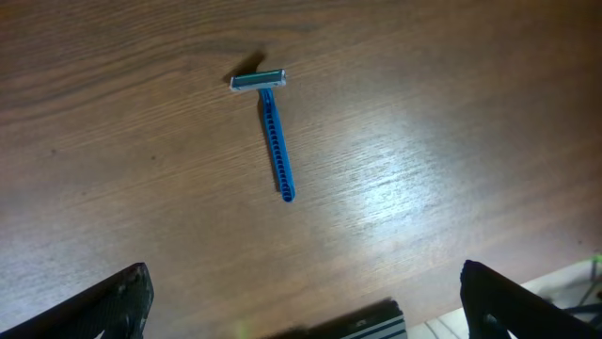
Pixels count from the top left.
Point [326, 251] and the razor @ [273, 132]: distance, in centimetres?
approx 14.4 cm

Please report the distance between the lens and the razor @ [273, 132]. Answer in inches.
The camera is 9.9 in from the razor @ [273, 132].

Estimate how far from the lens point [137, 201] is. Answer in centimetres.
Maybe 25.9 cm.

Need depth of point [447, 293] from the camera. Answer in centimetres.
Approximately 38.2 cm.

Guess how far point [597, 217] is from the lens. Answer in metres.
Estimated at 0.378 m.

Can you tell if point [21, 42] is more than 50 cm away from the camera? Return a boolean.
False

